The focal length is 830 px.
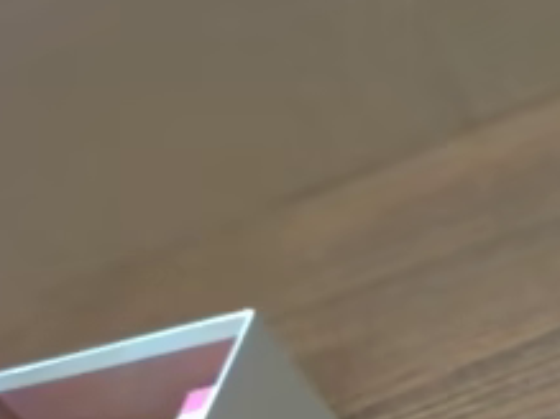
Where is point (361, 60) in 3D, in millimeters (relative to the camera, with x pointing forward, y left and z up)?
(620, -63, 109)

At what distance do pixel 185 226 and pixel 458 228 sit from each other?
11.35 inches

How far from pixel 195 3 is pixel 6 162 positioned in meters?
0.23

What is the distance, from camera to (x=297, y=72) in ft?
2.09

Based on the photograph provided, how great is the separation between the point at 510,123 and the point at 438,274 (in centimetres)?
16.8

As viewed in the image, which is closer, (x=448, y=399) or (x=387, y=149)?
(x=448, y=399)

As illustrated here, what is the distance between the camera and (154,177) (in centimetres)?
71.9

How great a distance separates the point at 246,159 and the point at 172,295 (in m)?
0.12

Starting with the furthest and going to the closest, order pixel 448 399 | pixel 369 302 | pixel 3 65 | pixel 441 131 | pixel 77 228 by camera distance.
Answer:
pixel 77 228 → pixel 3 65 → pixel 441 131 → pixel 369 302 → pixel 448 399

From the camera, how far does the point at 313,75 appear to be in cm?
63.5

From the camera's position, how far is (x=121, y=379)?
444 mm

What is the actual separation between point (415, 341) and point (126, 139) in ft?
1.12

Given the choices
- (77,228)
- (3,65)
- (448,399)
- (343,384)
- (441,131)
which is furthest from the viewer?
(77,228)

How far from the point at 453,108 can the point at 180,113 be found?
0.698 ft

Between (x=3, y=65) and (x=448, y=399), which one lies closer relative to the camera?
(x=448, y=399)

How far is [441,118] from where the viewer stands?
0.63m

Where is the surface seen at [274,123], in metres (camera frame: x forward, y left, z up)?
(0.666, 0.000, 0.066)

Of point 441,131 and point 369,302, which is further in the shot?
point 441,131

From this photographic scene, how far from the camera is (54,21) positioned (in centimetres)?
66.0

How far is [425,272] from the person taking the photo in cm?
50.3

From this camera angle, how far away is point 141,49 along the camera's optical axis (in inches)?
25.80

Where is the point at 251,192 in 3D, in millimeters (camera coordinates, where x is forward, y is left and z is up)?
(706, 19, 13)

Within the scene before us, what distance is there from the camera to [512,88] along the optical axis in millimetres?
605
